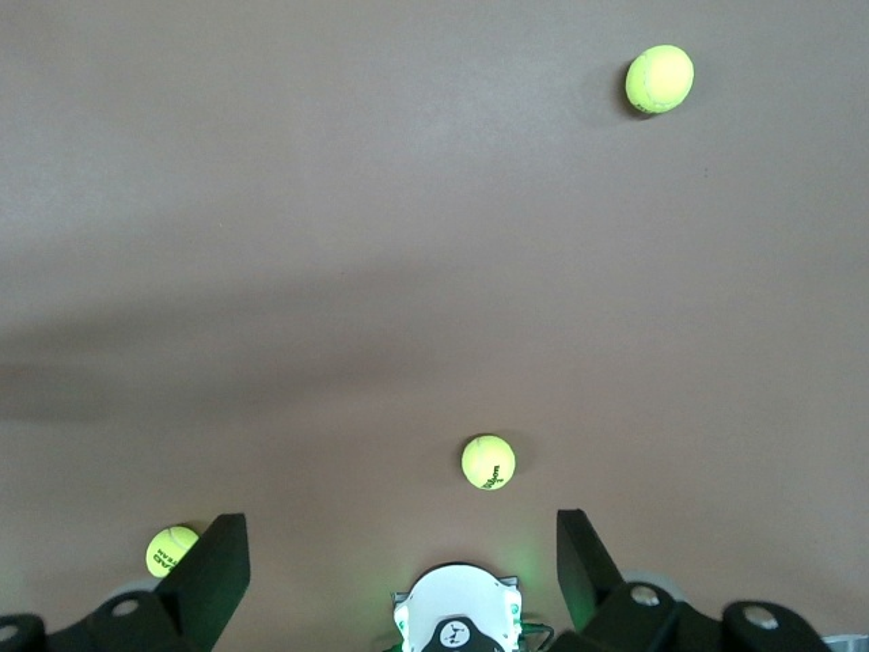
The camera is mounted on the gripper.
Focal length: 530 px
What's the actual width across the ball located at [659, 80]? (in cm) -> About 6.7 centimetres, judging by the image.
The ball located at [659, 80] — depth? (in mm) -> Roughly 542 millimetres.
